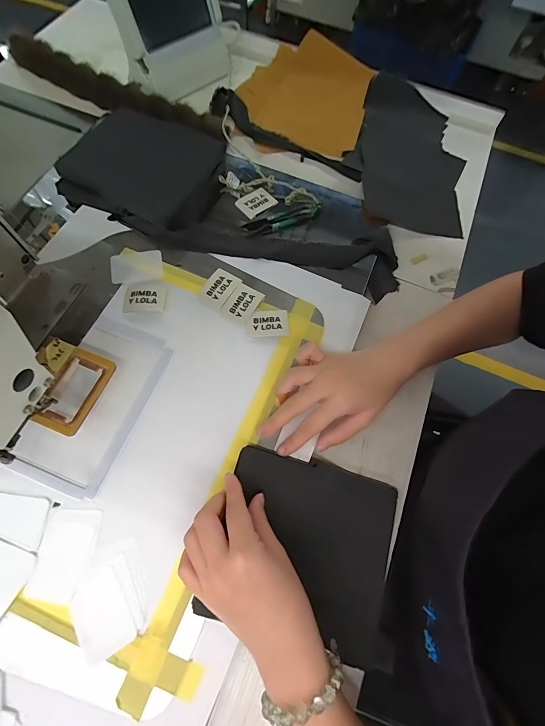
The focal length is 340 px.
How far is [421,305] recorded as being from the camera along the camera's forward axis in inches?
17.52

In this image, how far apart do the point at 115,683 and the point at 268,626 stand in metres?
0.145

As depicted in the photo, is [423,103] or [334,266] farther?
[423,103]

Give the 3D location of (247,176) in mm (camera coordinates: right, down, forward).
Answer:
(-36, -267, 485)

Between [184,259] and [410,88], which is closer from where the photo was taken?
[184,259]

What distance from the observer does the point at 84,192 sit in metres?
0.420

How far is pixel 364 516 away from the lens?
325 mm

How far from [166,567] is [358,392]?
23.3 cm

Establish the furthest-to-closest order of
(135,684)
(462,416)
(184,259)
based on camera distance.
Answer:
1. (462,416)
2. (184,259)
3. (135,684)

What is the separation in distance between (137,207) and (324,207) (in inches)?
9.97

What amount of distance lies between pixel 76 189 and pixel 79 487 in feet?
1.156

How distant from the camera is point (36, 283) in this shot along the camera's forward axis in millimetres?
361

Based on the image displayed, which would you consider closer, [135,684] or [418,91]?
[135,684]

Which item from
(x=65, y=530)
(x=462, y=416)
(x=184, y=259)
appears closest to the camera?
(x=65, y=530)

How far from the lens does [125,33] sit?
1.566 feet

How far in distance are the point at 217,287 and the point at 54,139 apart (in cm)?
36.2

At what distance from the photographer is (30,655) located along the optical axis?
0.898 ft

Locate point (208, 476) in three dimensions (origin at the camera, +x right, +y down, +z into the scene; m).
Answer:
(-0.063, 0.112, 0.334)

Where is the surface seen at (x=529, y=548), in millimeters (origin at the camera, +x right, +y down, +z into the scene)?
(169, 122, 223)

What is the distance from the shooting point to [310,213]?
45.4cm

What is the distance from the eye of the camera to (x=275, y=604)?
0.238 meters

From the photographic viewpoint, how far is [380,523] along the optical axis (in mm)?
324

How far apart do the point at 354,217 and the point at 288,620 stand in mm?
447
